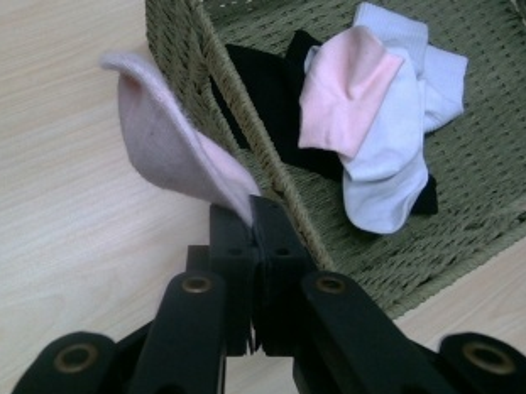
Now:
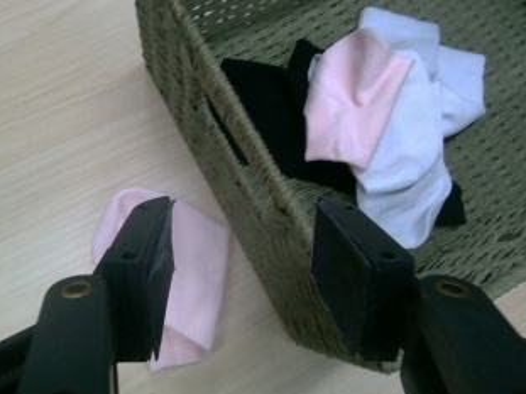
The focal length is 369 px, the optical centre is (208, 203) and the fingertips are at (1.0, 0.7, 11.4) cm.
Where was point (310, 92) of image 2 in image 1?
[306, 82]
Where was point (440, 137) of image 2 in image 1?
[421, 133]
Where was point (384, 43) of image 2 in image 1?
[378, 41]
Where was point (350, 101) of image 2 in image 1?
[343, 94]
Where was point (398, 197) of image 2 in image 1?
[380, 185]
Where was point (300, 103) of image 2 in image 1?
[296, 93]
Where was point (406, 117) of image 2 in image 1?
[393, 112]
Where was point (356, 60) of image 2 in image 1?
[351, 55]
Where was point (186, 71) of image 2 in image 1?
[195, 57]
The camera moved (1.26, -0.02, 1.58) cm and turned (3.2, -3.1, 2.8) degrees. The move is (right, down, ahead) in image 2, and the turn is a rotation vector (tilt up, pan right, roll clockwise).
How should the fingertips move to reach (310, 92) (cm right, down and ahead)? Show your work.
In image 1: (306, 82)
Lens distortion: small, but the point shifts too little to triangulate reliably
Depth by eye ≈ 26.0 cm
Right of the camera = (x - centre x) × depth / focal length = (310 - 208) × 26.0 / 369 = 7.2 cm
Down from the camera = (y - centre y) × depth / focal length = (92 - 203) × 26.0 / 369 = -7.8 cm
From the fingertips = (right, down, depth) - fingertips = (7.2, -7.8, 26.0) - (1.0, 0.7, 11.4) = (6.2, -8.5, 14.6) cm
Between the fingers? no
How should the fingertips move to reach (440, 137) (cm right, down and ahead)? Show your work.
In image 1: (421, 133)
Lens distortion: small
Without the rotation = (421, 133) rotated by (-3.2, 3.1, -2.8) degrees = (443, 141)
Disparity in y = 141 - 137 = 4 px, too small to triangulate
Depth by eye ≈ 28.2 cm
Right of the camera ≈ 18.0 cm
Down from the camera ≈ -5.1 cm
From the fingertips = (right, down, depth) - fingertips = (18.0, -5.1, 28.2) - (1.0, 0.7, 11.4) = (17.0, -5.8, 16.8) cm
Between the fingers? no
